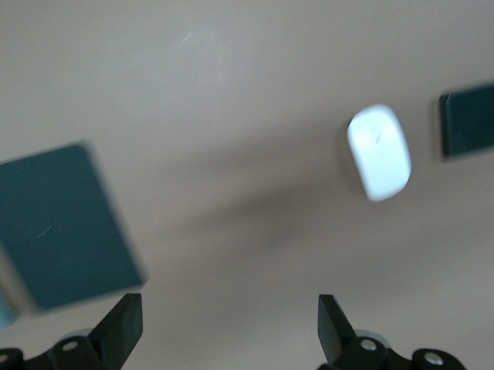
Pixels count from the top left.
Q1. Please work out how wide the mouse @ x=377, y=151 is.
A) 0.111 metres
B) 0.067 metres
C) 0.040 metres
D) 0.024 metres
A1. B) 0.067 metres

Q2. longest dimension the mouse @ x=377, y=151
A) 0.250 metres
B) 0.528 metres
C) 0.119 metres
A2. C) 0.119 metres

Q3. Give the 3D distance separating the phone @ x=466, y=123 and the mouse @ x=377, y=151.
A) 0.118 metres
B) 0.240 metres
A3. A) 0.118 metres

